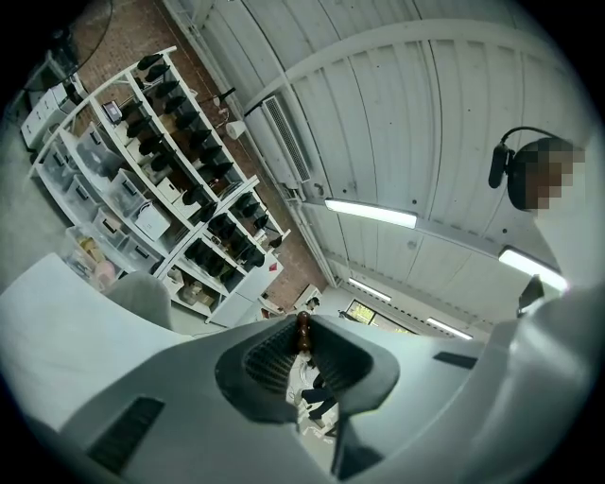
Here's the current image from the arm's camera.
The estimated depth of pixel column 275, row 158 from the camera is two hundred thirty centimetres.
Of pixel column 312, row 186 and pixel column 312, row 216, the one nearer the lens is pixel column 312, row 186.
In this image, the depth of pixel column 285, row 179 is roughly two hundred sixty-one centimetres.
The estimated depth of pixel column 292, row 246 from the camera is three hundred ninety-three centimetres.
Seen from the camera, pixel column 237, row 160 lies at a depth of two hundred twenty-seven centimetres.
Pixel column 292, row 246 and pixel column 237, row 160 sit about two hundred forty-eight centimetres from each other.
